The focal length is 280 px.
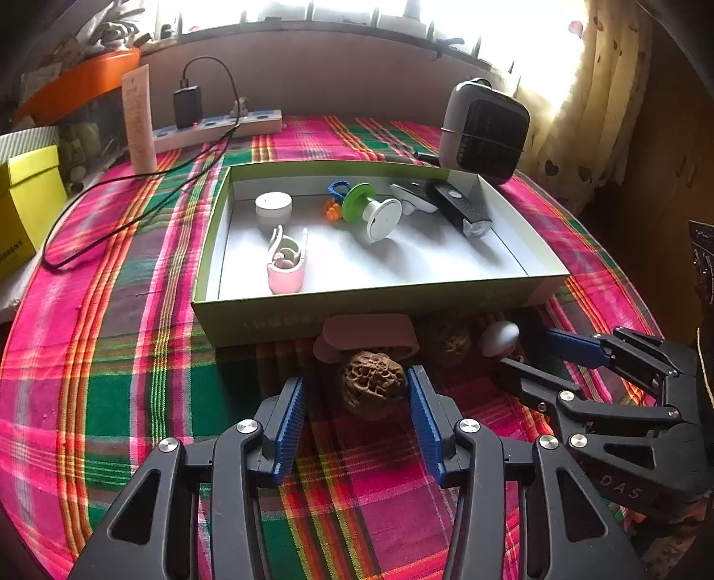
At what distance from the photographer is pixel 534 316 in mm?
175

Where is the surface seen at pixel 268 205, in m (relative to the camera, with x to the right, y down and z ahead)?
(-0.062, -0.068, 0.177)

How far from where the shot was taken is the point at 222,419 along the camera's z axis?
0.11 meters

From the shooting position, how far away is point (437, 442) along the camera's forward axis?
72 millimetres

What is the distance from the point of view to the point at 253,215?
19.8 centimetres

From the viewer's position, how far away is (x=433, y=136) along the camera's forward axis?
17.68 inches

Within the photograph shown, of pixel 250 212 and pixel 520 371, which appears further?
pixel 250 212

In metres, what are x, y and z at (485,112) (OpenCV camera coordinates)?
(0.150, -0.223, 0.239)

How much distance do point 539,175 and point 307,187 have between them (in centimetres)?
75.6

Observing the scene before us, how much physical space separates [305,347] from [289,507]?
7.9 cm

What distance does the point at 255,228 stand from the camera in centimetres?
18.8

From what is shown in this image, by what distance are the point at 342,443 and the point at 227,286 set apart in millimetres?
108

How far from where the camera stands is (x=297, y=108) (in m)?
0.47

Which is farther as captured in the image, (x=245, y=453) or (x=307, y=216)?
(x=307, y=216)

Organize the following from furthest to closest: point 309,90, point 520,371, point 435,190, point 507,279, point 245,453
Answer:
point 309,90
point 435,190
point 507,279
point 520,371
point 245,453

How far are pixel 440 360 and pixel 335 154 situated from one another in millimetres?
273

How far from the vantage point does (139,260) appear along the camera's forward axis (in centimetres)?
15.6

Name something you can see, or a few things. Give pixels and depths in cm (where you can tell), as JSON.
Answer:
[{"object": "wrinkled walnut", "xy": [373, 387], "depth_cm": 10.7}, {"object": "white mushroom-shaped knob", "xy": [499, 338], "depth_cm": 13.3}, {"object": "power strip", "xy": [214, 132], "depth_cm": 30.4}, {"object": "yellow box", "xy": [26, 200]}, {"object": "curtain", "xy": [593, 89]}, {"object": "green-walled box", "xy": [370, 307], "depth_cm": 12.7}]
